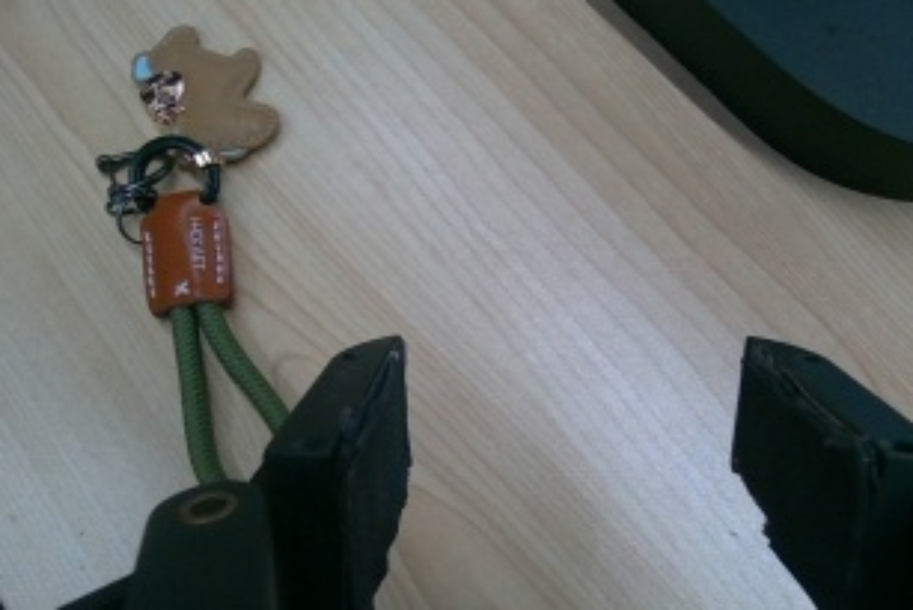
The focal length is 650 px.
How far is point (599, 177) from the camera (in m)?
0.213
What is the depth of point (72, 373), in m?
0.194
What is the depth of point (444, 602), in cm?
17.9
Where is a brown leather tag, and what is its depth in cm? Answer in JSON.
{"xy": [185, 251], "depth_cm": 19.1}
